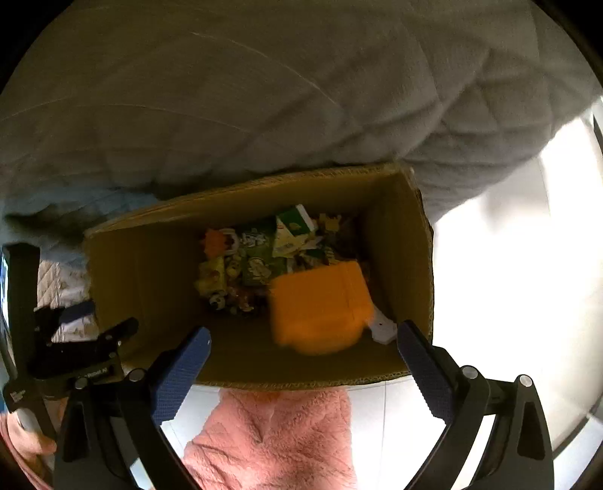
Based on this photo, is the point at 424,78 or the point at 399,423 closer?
the point at 424,78

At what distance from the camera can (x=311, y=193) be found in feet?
0.79

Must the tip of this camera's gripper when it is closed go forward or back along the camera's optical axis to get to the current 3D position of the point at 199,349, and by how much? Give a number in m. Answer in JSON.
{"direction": "back", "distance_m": 0.036}

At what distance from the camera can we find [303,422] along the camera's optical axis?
0.26 metres

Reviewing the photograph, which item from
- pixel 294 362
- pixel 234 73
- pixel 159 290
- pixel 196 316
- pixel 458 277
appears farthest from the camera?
pixel 458 277

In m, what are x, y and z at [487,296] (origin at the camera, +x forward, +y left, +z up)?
(0.517, -0.536, -0.103)

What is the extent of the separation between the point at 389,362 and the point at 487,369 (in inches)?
26.12

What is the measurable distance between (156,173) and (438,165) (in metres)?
0.26

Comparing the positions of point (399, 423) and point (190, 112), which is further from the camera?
point (399, 423)

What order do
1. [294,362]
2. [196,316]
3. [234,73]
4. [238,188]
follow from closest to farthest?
[234,73]
[238,188]
[294,362]
[196,316]

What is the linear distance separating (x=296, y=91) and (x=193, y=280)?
0.44 metres

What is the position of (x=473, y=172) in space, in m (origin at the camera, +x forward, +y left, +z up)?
(0.184, -0.181, 0.095)

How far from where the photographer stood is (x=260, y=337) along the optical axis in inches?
12.45

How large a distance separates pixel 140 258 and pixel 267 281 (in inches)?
9.36

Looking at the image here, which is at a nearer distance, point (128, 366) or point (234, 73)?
point (234, 73)

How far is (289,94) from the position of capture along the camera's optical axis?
0.09 meters

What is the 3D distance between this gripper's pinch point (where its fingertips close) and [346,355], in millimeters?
130

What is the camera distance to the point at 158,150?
0.13 meters

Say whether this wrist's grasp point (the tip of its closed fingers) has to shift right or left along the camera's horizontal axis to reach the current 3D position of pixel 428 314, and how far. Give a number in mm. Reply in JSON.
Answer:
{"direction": "right", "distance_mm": 107}

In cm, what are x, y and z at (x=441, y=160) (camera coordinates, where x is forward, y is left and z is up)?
(16.8, -12.4, 9.1)

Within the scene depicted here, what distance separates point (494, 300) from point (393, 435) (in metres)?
0.54

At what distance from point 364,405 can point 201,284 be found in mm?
553

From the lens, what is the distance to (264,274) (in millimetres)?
435

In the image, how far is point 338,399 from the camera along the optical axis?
1.021 ft

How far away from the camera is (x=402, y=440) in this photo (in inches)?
21.95

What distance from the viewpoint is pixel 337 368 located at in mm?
210

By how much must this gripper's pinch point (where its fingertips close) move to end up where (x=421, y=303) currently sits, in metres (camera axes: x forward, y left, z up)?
(0.059, -0.106, -0.002)
